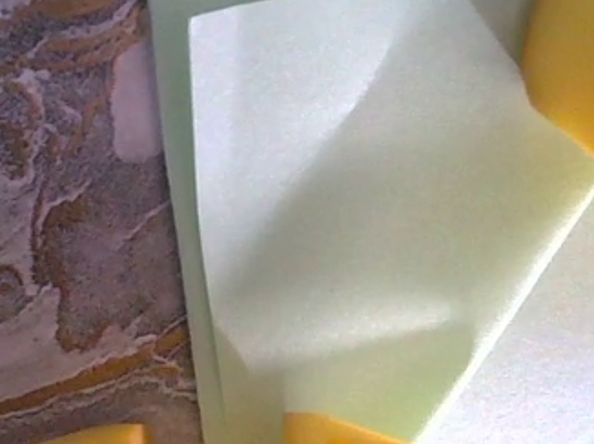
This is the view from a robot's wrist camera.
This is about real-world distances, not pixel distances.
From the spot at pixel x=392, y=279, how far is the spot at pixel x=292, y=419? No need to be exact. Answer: Roughly 2 centimetres.
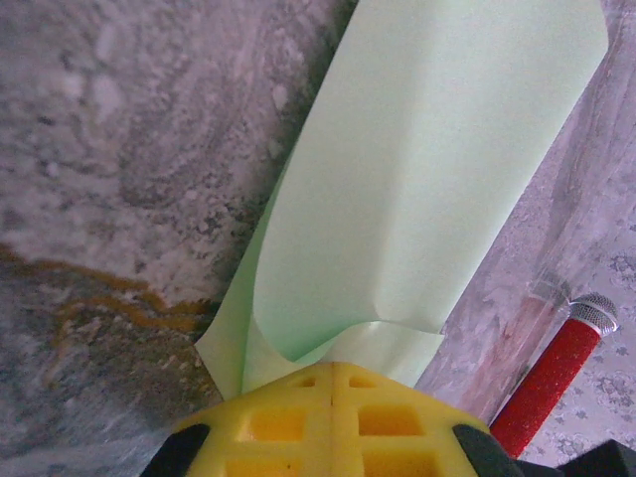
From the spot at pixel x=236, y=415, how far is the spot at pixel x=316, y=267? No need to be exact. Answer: Roughly 3 centimetres.
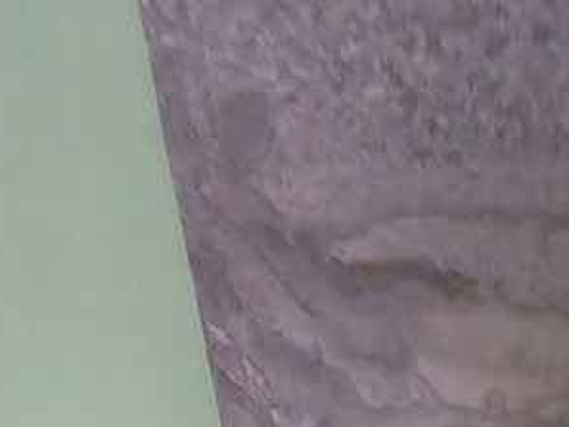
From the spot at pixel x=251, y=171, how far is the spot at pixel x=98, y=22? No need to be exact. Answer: Roughly 4 centimetres.
